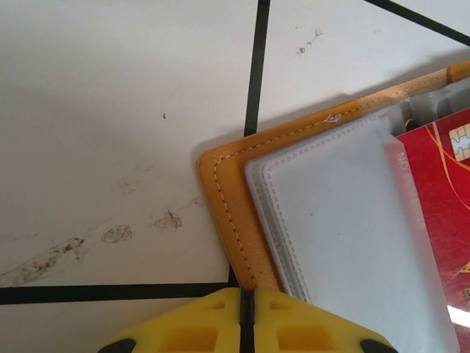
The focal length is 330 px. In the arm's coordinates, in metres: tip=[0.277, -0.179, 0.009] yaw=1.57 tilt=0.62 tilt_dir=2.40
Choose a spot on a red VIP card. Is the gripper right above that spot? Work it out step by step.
Red VIP card: pixel (458, 153)
Where the gripper would land: (242, 299)
Gap right in the image ≈ 0.070 m
Gap up in the image ≈ 0.044 m
Image right, in the arm's axes = (cos(yaw), sin(yaw)) = (cos(1.57), sin(1.57)) = (0.001, 1.000)
Image up, in the arm's axes = (-sin(yaw), cos(yaw)) = (-1.000, 0.001)
Move = gap right × image right + gap up × image up = 0.070 × (0.001, 1.000) + 0.044 × (-1.000, 0.001) = (-0.044, 0.070) m
New position = tip + move = (0.277, -0.179) + (-0.044, 0.070) = (0.233, -0.109) m
Length of the move = √((-0.044)² + 0.070²) = 0.083 m
Lined up (within 0.02 m)? 0.083 ≥ 0.02, so no
